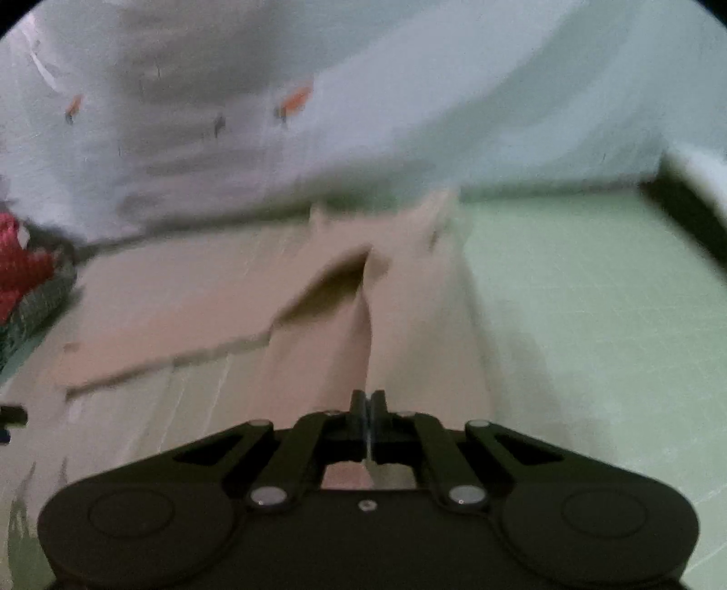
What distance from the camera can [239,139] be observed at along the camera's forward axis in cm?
39.3

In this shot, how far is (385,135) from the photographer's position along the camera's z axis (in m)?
0.368

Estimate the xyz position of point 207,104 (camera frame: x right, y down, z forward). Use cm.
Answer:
(-21.6, -27.3, 36.5)

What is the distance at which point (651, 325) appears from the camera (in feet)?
0.758

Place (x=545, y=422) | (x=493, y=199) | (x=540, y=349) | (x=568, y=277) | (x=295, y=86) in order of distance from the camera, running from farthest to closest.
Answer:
(x=493, y=199) > (x=295, y=86) > (x=568, y=277) > (x=540, y=349) > (x=545, y=422)

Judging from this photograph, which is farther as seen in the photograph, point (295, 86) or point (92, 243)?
point (92, 243)

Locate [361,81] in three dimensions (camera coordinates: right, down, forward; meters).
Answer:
(-0.006, -0.259, 0.333)

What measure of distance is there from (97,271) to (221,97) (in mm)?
366

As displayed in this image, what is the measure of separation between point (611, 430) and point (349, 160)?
1.285ft

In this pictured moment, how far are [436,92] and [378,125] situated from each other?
0.263 feet

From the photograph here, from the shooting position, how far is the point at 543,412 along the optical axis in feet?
0.640

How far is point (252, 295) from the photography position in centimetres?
33.2

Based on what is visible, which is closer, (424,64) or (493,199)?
(424,64)

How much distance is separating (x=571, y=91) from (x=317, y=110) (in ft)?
1.050

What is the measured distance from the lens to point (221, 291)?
34.5cm

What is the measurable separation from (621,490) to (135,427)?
0.309m

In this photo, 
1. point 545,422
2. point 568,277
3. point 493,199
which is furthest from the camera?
point 493,199

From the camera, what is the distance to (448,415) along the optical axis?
183 mm

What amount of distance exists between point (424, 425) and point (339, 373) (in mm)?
142

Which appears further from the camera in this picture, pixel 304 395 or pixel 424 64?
pixel 424 64

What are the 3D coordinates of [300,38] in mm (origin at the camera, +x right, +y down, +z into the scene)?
(-78, -318, 306)

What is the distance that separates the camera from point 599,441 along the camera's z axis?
6.64 inches

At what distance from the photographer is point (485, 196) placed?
451 mm
